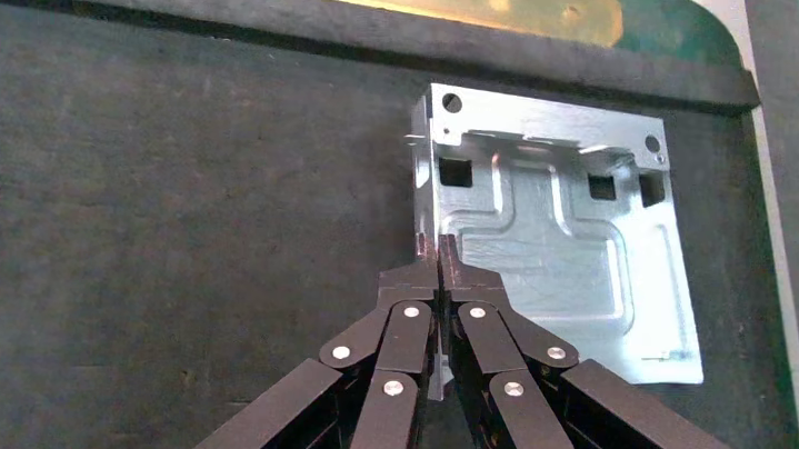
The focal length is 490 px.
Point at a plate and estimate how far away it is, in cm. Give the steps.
Pixel: (569, 245)
Edge pixels: (416, 214), (682, 256)
Size in pixels = sqrt((682 - 416)^2 + (256 - 214)^2) = 269 px
Real size ≈ 10.9 cm
Depth = focal length * real size / size in pixels = 490 * 10.9 / 269 = 19.9 cm
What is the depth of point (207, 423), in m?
0.167
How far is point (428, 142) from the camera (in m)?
0.175
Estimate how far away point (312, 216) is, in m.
0.194
